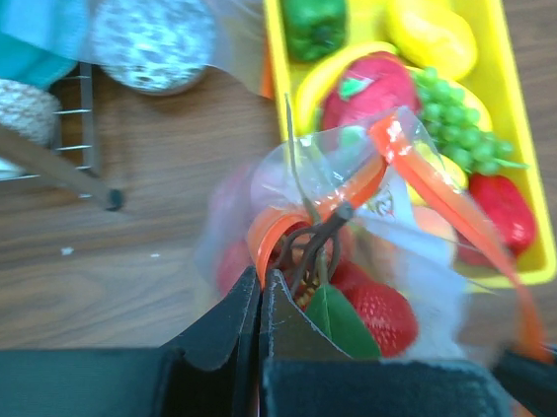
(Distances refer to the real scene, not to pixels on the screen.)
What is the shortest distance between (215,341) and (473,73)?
1.494ft

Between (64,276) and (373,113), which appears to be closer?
(373,113)

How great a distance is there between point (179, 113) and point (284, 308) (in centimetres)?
35.6

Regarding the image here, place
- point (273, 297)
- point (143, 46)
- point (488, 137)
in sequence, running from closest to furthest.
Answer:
point (273, 297) < point (488, 137) < point (143, 46)

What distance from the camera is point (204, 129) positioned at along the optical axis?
418 millimetres

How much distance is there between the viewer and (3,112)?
11.13 inches

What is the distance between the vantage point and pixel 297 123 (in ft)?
1.281

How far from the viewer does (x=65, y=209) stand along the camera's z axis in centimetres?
39.4

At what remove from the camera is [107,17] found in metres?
0.377

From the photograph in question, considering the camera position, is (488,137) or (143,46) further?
(143,46)

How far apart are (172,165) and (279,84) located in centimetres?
14.1

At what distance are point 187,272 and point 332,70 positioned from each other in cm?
25.3

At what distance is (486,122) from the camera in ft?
1.304

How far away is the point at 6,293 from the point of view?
1.235 feet

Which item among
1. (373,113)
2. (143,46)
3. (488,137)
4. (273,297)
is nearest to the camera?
(273,297)

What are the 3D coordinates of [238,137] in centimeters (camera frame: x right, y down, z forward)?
(-4.3, -7.7, 41.9)

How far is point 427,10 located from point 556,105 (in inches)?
7.99

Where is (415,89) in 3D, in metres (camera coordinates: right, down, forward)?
(0.129, -0.113, 0.360)

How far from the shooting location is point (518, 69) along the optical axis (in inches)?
17.98

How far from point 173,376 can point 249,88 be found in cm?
38.8

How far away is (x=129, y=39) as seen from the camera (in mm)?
405

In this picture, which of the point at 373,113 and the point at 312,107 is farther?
the point at 312,107

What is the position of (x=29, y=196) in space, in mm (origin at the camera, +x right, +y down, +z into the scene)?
(-254, -12, 393)
